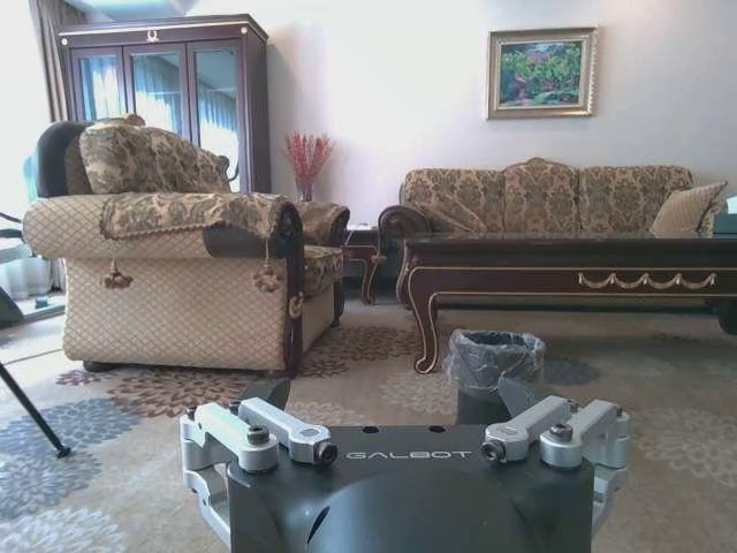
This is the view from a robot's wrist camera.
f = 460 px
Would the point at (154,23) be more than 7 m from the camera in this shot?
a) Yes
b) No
b)
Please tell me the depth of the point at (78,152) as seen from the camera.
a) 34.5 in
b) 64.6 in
b)
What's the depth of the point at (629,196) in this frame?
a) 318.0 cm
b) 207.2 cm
a)
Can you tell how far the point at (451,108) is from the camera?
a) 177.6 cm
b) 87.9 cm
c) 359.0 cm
c)
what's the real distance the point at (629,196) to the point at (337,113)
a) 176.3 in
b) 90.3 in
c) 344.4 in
b)
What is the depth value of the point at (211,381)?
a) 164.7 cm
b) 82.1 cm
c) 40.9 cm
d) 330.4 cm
a)
